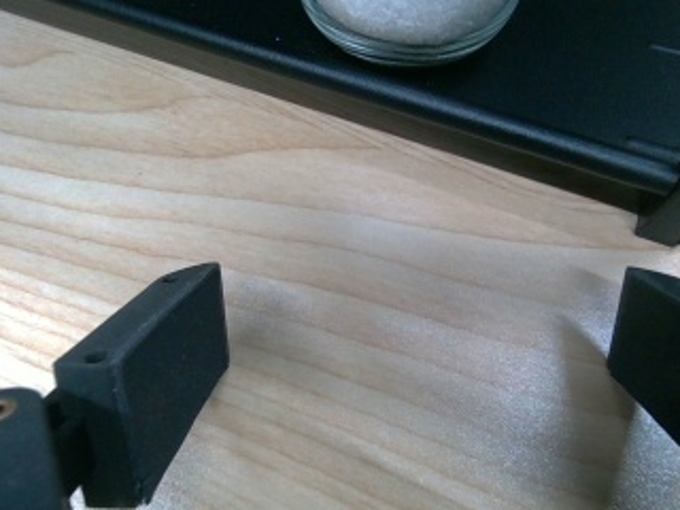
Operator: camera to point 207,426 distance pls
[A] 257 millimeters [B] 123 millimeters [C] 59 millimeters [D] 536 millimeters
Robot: B
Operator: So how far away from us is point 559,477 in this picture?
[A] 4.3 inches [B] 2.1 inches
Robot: A
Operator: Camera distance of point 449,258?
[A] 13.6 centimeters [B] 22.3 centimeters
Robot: A
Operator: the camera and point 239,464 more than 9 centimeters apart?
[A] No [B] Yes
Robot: B
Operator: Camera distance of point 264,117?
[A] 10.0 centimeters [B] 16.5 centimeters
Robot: B
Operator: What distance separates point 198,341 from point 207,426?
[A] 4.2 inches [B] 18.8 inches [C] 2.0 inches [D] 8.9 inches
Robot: C
